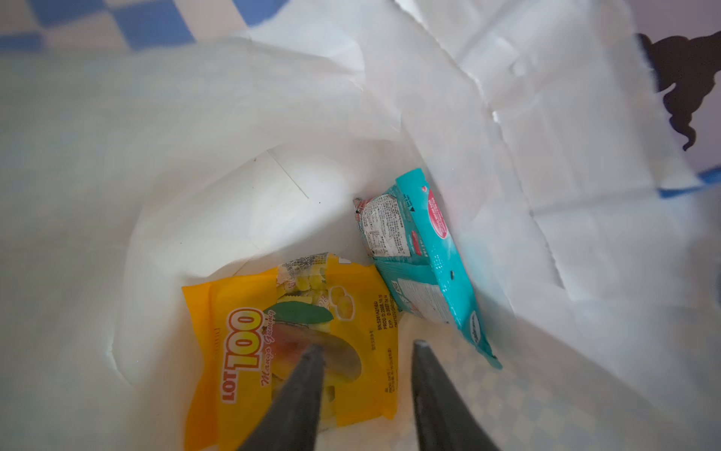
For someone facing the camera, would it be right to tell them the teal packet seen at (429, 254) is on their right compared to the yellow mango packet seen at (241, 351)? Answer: No.
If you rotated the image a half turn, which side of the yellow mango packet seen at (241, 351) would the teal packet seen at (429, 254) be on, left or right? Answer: Left.
